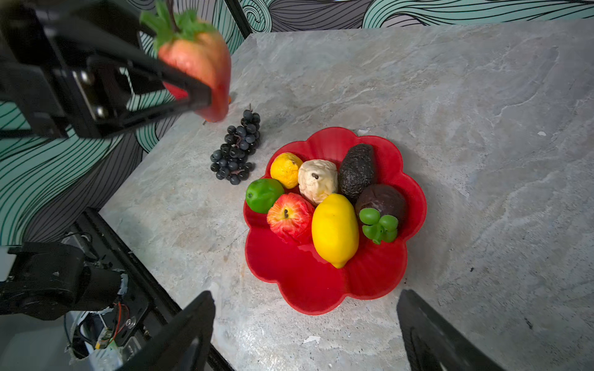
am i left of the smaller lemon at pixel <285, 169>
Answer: no
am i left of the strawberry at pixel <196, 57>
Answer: no
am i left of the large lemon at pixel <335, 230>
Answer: yes
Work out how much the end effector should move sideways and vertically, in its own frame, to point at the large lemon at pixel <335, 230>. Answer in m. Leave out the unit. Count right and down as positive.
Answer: (0.039, 0.077)
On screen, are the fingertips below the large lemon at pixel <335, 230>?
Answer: yes
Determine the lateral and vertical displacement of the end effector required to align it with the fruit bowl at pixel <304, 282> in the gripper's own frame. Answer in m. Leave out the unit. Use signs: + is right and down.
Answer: (0.002, 0.144)
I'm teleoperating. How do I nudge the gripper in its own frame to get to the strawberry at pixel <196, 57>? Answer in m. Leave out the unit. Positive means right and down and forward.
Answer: (-0.072, -0.096, 0.096)
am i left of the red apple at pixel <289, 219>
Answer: no
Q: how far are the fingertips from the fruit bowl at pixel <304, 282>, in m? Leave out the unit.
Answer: 0.193
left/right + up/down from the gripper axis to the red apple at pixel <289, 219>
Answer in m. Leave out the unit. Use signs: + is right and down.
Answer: (-0.020, 0.078)
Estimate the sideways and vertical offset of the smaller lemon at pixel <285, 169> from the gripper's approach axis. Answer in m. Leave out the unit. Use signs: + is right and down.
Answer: (-0.028, 0.039)
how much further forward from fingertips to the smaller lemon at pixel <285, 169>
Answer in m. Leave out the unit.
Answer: 0.237
